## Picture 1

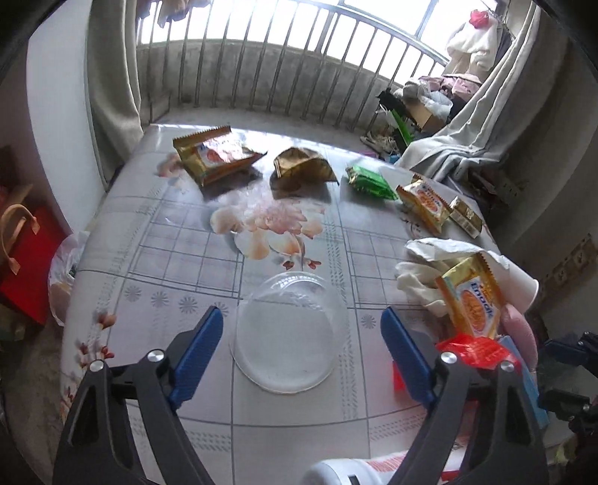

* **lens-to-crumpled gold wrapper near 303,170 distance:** 0.3m.
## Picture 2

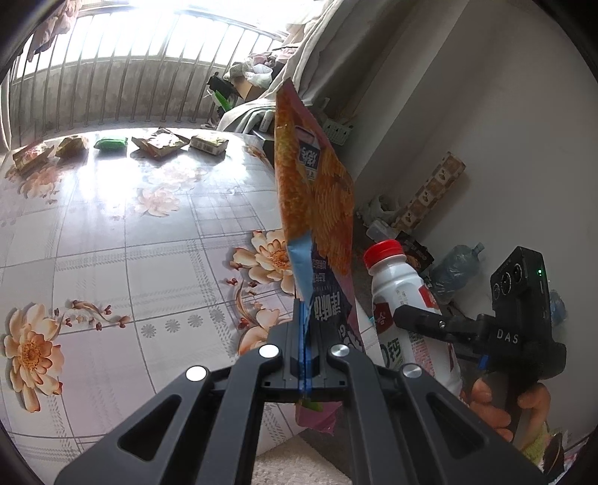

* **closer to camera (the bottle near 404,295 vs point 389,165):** The bottle near 404,295.
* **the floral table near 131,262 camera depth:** 0.2m.
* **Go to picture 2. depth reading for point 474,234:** 1.3m.
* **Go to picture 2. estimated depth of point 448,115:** 1.2m.
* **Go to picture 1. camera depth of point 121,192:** 0.2m.
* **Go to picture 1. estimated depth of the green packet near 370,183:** 0.3m.
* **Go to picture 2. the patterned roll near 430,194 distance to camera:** 1.3m.
